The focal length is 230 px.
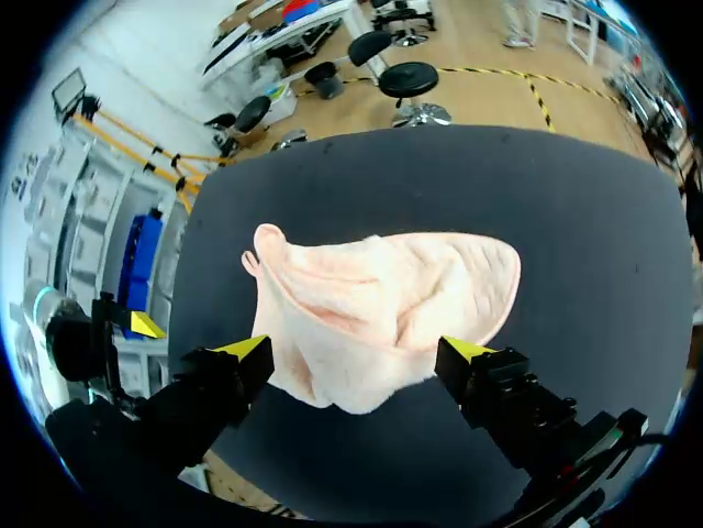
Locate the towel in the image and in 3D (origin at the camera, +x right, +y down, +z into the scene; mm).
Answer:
(374, 303), at (16, 40, 218)

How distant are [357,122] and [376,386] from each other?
1583mm

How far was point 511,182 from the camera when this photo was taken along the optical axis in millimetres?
226

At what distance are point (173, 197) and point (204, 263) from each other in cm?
154.8

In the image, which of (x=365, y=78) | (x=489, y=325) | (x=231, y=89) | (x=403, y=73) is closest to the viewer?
(x=489, y=325)

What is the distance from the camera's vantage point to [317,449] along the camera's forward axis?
24.0cm

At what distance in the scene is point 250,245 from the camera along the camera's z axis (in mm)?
373

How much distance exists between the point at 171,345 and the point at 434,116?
1586 millimetres

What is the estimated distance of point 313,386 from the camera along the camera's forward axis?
214 millimetres

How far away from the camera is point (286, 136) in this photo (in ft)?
5.25

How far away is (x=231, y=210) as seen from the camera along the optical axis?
0.43 meters

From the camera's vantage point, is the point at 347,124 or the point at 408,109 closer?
the point at 408,109

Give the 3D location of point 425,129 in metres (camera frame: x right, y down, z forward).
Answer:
(0.101, -0.193, 0.291)

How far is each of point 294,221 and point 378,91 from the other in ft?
5.28

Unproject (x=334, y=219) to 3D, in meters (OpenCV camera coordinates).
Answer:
(-0.031, -0.056, 0.313)

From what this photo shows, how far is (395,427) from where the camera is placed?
21.4cm

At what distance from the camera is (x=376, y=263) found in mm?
234

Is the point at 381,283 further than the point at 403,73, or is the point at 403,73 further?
the point at 403,73
